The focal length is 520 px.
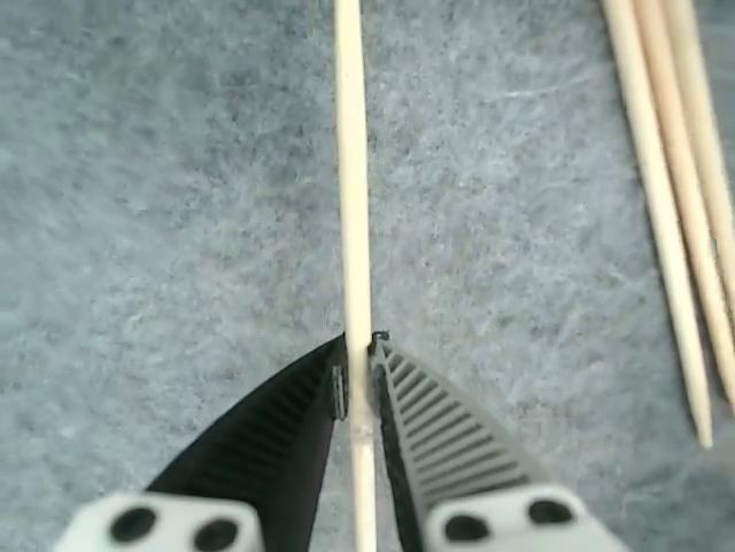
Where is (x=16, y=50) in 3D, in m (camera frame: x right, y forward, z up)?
(-0.096, 0.141, 0.062)

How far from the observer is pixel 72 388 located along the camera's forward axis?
0.194 meters

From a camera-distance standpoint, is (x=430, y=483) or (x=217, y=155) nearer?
(x=430, y=483)

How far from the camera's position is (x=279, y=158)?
0.149 meters

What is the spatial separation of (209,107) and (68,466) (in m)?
0.162

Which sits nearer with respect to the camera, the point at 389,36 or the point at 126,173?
the point at 389,36

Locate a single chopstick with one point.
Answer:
[349, 173]

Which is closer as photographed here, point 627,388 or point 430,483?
point 430,483

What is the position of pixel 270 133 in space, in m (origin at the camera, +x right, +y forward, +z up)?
(-0.027, 0.147, 0.040)

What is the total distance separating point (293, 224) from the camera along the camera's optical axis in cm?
15.9

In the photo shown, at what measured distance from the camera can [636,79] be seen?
0.426 ft

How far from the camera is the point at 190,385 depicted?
0.622 feet

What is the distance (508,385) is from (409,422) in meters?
0.091

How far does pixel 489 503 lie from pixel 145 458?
17.3cm

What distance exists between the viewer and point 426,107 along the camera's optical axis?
14.0cm

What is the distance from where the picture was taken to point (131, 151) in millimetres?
152

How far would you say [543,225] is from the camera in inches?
6.02

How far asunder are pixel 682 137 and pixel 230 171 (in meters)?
0.124
